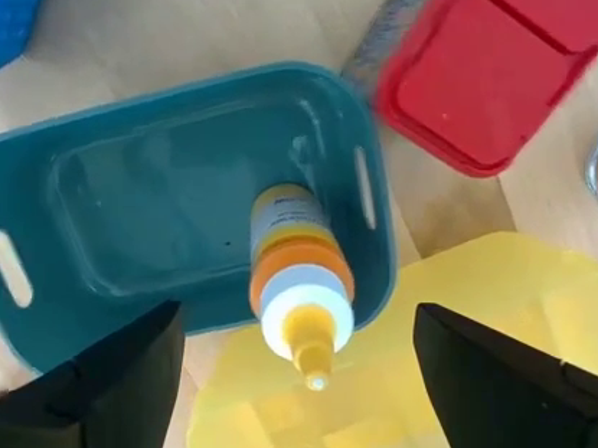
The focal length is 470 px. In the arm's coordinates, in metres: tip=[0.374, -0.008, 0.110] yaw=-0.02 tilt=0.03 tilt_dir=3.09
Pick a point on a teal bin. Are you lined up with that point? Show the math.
Teal bin: pixel (91, 190)
Spot straight below the gripper: (299, 265)
Offset right in the image ≈ -0.094 m
Offset up in the image ≈ 0.001 m
Image right, in the arm's axes = (cos(yaw), sin(yaw)) = (cos(-0.02), sin(-0.02)) = (1.000, -0.020)
Image up, in the arm's axes = (-sin(yaw), cos(yaw)) = (0.020, 1.000)
Move = offset right × image right + offset up × image up = -0.094 × (1.000, -0.020) + 0.001 × (0.020, 1.000) = (-0.094, 0.003) m
New position = tip + move = (0.374, -0.008) + (-0.094, 0.003) = (0.280, -0.005) m
Distance to move = √((-0.094)² + 0.003²) = 0.094 m
Lined up (within 0.02 m)? 0.094 ≥ 0.02, so no
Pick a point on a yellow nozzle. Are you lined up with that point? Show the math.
Yellow nozzle: pixel (310, 337)
Spot straight below the gripper: (299, 265)
Offset right in the image ≈ 0.002 m
Offset up in the image ≈ -0.013 m
Image right, in the arm's axes = (cos(yaw), sin(yaw)) = (cos(-0.02), sin(-0.02)) = (1.000, -0.020)
Image up, in the arm's axes = (-sin(yaw), cos(yaw)) = (0.020, 1.000)
Move = offset right × image right + offset up × image up = 0.002 × (1.000, -0.020) + (-0.013) × (0.020, 1.000) = (0.002, -0.013) m
New position = tip + move = (0.374, -0.008) + (0.002, -0.013) = (0.376, -0.021) m
Distance to move = √(0.002² + (-0.013)²) = 0.013 m
Lined up (within 0.02 m)? 0.013 < 0.02, so yes
